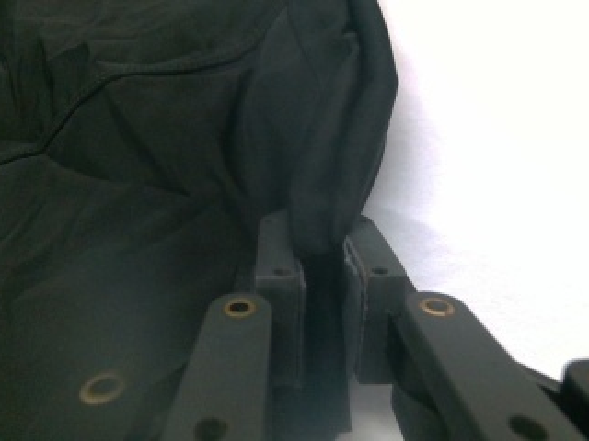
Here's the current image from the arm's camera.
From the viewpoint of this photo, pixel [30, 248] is 14.9 cm away.
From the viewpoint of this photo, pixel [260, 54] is 16.0 cm away.
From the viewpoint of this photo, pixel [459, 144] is 14.0 cm away.
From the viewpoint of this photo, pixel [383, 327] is 7.7 cm away.
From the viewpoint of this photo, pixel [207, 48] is 16.7 cm away.
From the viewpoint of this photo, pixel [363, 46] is 12.8 cm away.
